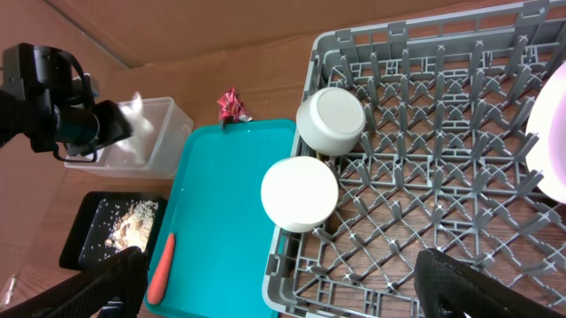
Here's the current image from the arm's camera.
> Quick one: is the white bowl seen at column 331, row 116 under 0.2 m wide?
yes
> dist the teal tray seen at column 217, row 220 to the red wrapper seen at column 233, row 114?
Roughly 0.239 m in a straight line.
